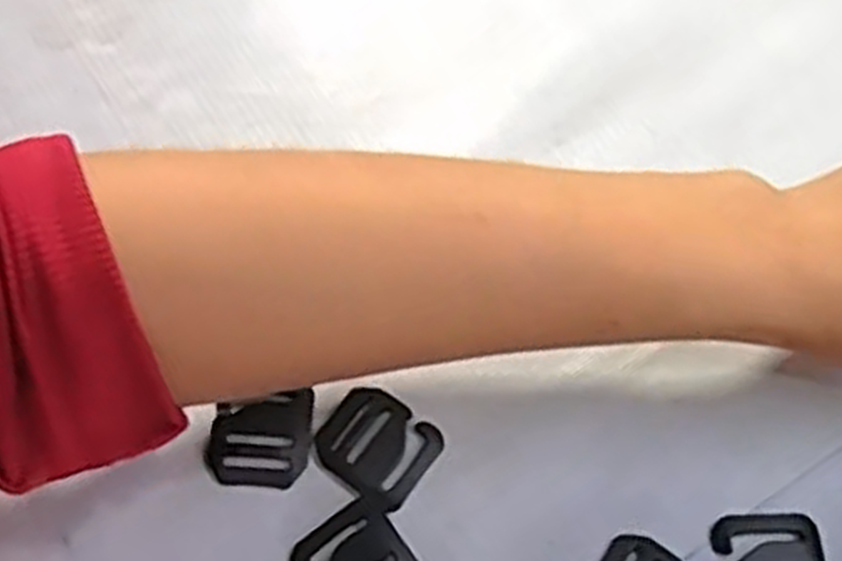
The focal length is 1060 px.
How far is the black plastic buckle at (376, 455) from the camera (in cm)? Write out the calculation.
Opposite edges: (330, 413), (420, 481)
True span ≈ 3.5 cm
Apparent span = √((420 - 330)² + (481 - 413)²) = 113 px
Depth = focal length · true span / apparent span = 1060 · 3.5 / 113 = 32.8 cm
